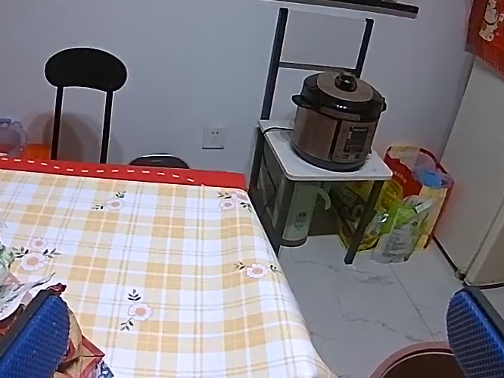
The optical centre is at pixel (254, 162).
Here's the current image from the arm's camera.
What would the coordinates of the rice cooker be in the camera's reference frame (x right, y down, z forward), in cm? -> (26.4, -15.1, 137.5)
